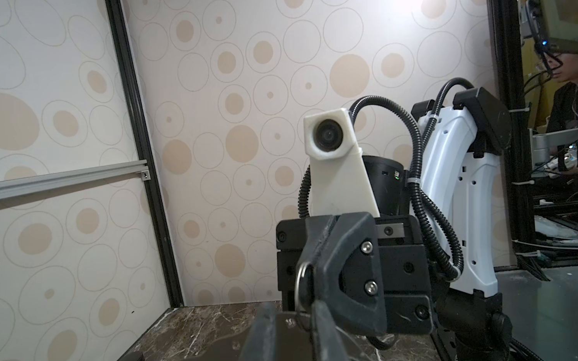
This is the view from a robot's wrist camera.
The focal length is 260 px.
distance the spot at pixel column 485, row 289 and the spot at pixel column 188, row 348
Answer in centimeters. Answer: around 62.1cm
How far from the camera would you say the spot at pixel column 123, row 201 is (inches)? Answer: around 29.4in
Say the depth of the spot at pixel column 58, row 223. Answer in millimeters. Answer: around 579mm
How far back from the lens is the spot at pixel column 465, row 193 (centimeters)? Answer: around 37.8cm
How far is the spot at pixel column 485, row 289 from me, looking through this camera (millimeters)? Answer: around 370mm
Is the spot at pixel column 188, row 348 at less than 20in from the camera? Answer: no
